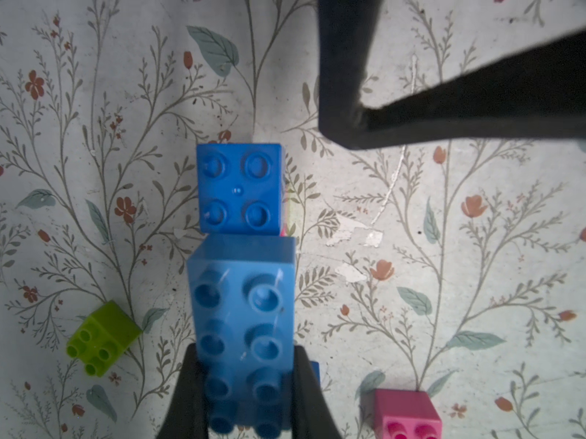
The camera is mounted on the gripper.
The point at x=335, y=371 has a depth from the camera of 7 in.
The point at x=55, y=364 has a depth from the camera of 7 in.
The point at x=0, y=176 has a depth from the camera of 6 in.
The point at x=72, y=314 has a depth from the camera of 7 in.
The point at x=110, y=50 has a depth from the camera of 5 in.
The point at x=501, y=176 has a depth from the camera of 6 in.
